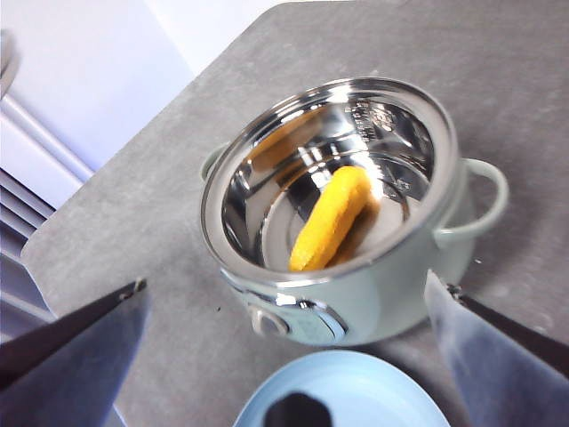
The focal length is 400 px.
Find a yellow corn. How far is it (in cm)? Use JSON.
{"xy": [344, 197], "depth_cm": 39.2}
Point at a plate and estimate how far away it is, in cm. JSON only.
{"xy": [364, 391], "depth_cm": 35.0}
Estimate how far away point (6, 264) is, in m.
1.35
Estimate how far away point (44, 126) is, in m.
1.24
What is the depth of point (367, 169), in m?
0.45
